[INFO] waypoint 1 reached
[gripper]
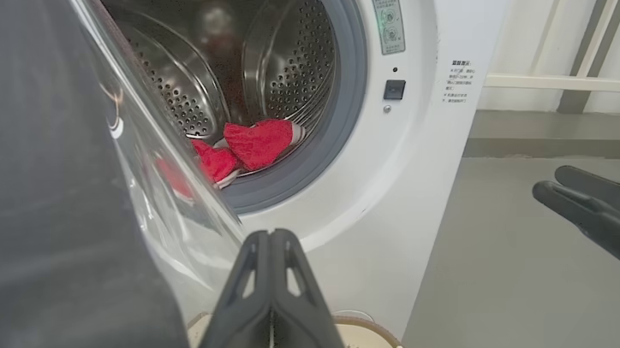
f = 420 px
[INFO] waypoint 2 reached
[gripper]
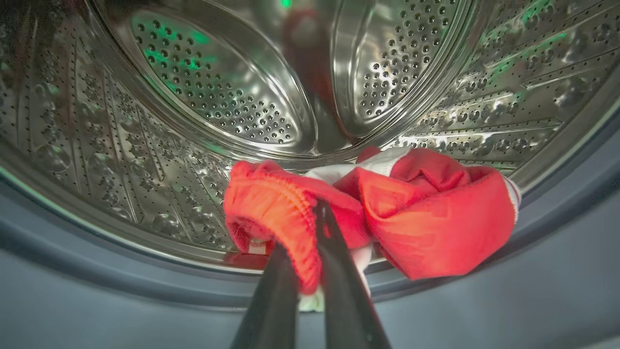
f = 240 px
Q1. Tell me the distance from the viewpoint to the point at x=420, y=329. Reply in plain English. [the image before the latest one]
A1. 0.753 meters.

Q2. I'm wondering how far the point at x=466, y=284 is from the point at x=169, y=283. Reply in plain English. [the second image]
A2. Approximately 0.200 meters.

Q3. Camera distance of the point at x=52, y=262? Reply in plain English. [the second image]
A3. That's 0.119 meters.

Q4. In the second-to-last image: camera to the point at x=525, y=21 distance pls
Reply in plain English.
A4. 1.402 meters, roughly.

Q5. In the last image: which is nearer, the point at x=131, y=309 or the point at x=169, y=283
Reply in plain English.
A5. Closer: the point at x=131, y=309

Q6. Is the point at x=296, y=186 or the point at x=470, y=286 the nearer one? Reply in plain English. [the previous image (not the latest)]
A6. The point at x=296, y=186 is closer to the camera.

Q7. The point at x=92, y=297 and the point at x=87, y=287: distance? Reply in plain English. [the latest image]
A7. Looks like 0.006 meters.

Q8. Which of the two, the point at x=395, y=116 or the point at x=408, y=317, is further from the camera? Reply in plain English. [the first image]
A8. It would be the point at x=408, y=317.

